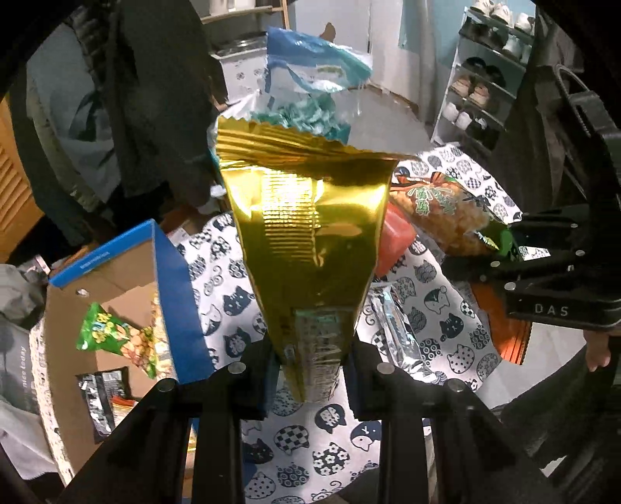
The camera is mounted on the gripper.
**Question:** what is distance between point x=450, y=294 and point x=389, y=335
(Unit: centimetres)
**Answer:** 13.1 centimetres

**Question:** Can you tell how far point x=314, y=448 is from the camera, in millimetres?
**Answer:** 201 millimetres

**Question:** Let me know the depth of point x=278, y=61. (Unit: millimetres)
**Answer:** 354 millimetres

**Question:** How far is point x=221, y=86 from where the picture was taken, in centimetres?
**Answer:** 52.7 centimetres

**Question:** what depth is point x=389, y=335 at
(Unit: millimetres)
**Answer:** 267 millimetres

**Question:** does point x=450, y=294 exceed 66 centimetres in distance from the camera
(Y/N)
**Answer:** N

